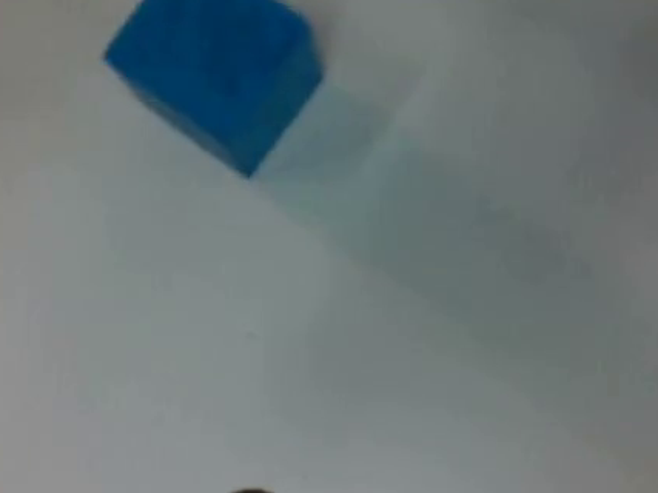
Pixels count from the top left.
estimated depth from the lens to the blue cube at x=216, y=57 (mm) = 307
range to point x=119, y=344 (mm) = 336
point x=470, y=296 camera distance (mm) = 330
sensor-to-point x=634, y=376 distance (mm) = 321
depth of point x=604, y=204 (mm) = 333
